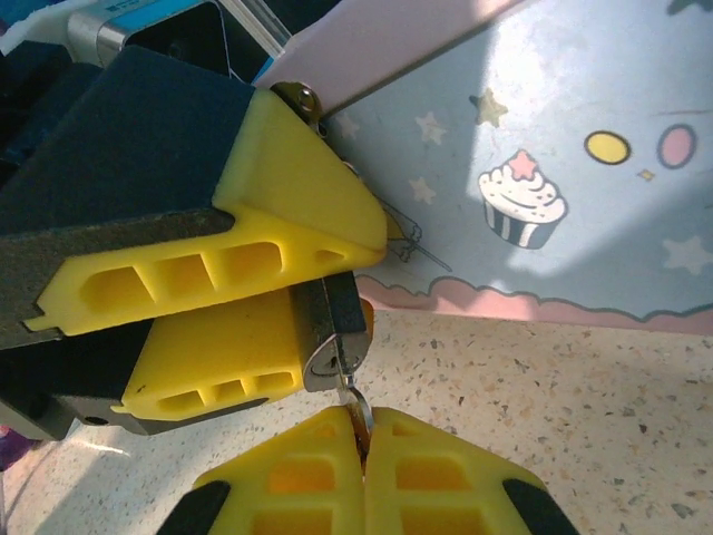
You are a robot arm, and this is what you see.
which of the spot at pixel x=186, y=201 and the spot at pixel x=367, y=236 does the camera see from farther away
The spot at pixel x=367, y=236.
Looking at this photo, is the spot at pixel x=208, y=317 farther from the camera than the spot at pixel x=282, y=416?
Nope.
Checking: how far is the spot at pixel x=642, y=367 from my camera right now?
0.133 m.
